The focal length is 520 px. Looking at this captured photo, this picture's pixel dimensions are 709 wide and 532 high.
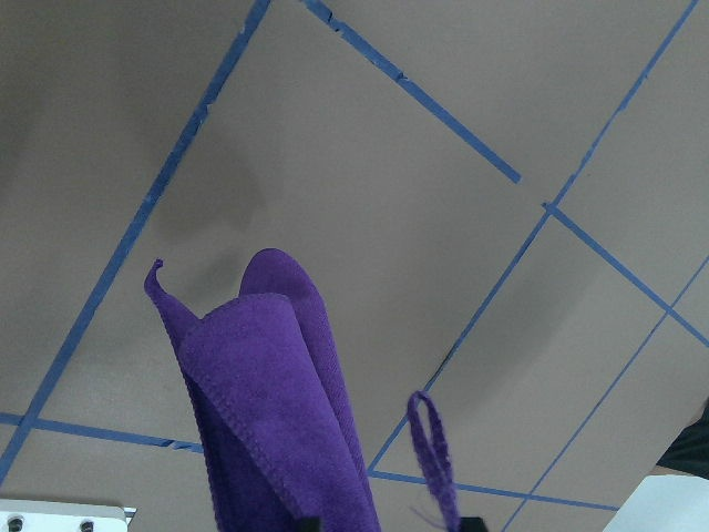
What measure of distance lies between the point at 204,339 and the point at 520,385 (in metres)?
0.59

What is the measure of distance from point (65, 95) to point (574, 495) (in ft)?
3.45

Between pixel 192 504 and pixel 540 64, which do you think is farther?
pixel 192 504

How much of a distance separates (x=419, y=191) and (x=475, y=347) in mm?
245

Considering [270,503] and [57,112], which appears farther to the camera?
[57,112]

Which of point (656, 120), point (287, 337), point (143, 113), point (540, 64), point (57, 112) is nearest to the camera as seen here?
point (287, 337)

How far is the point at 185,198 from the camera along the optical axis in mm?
398

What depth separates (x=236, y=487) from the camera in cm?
21.6

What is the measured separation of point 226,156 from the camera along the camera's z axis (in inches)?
15.68

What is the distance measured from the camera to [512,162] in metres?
0.54

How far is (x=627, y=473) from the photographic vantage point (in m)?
1.07

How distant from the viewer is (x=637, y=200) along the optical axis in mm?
672

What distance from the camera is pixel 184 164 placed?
1.267 feet

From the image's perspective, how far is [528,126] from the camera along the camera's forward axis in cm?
52.9

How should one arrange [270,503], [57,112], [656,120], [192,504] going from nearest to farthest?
[270,503], [57,112], [192,504], [656,120]

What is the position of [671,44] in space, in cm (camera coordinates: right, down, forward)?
(35.6, -25.2, 57.5)

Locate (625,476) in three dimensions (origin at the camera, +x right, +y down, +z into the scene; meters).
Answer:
(0.565, 0.433, 1.074)

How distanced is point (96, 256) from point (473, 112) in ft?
1.15

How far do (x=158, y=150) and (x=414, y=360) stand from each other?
0.37 meters

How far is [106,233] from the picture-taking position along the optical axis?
0.38 m

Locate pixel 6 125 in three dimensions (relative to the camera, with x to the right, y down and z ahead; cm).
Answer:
(-22.1, -9.1, 32.4)

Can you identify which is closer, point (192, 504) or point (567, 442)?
point (192, 504)

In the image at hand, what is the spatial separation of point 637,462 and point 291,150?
1.04 meters
